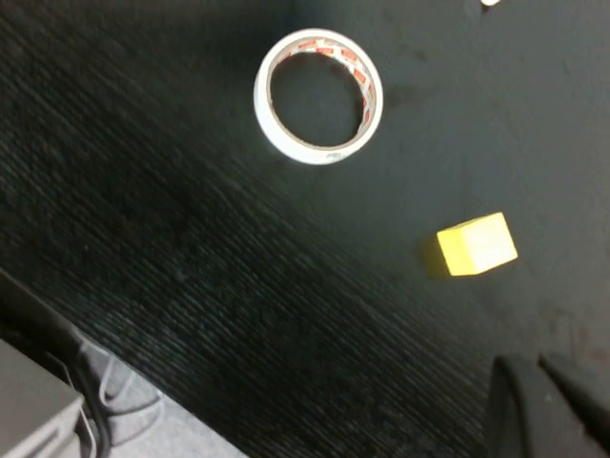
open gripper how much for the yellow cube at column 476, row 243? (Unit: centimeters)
5 centimeters
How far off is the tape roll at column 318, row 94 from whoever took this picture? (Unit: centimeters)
43 centimeters
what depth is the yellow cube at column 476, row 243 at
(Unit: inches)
16 inches
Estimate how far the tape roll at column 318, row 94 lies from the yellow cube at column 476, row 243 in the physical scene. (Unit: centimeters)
16 centimeters
